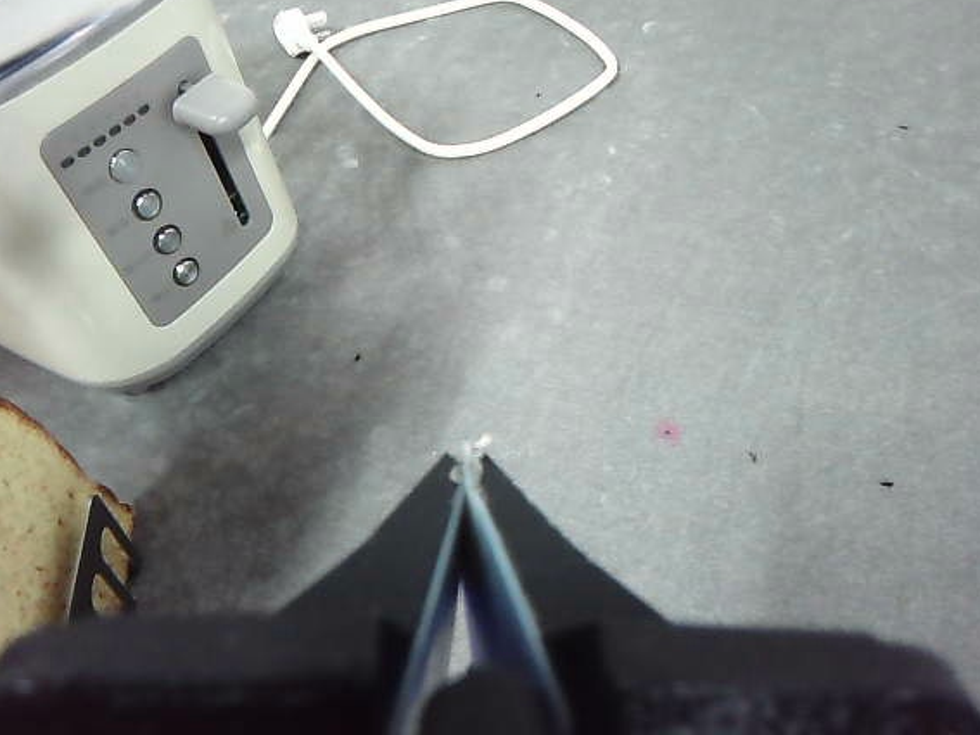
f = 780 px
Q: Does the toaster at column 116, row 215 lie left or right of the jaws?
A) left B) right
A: A) left
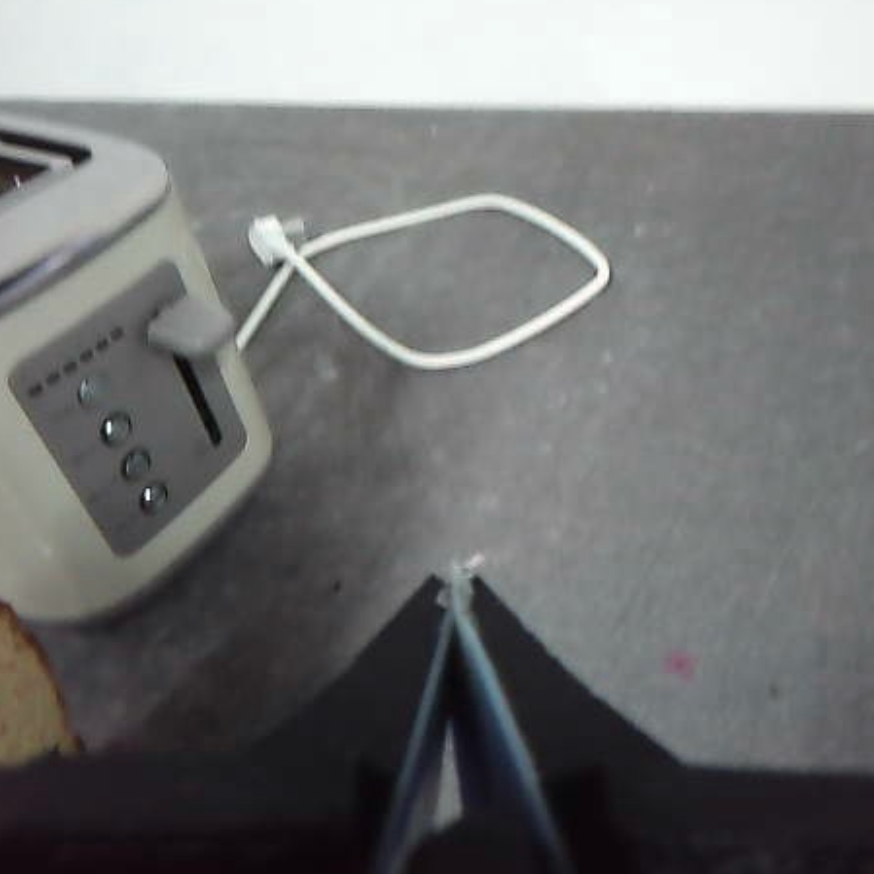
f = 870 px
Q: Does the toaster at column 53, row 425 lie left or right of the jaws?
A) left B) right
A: A) left
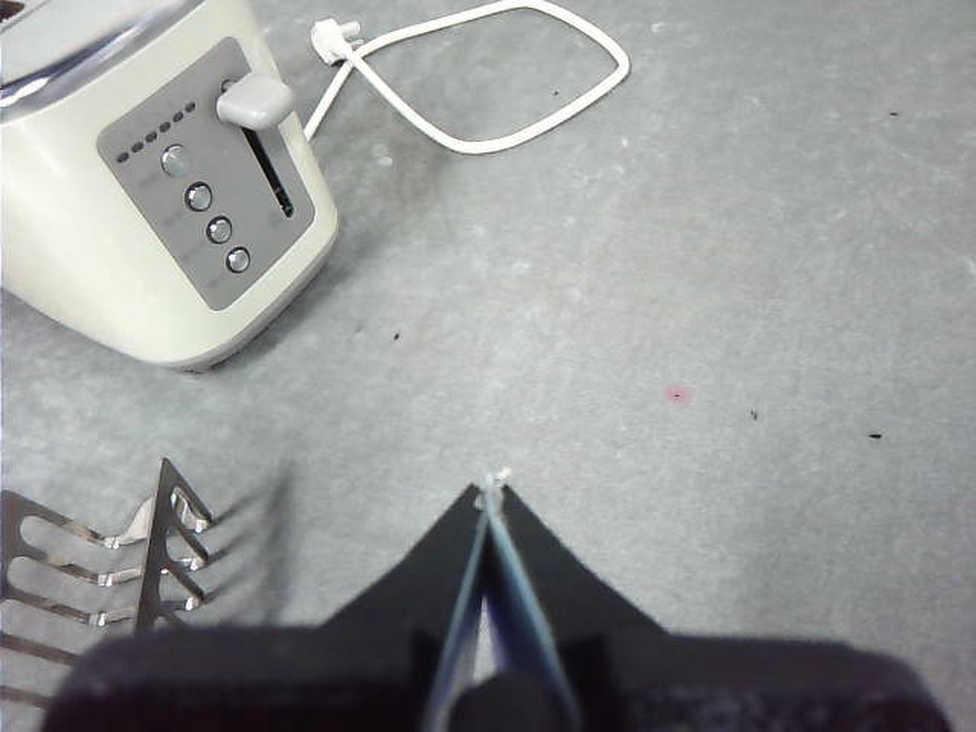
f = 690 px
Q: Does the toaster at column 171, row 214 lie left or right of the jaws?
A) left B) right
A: A) left
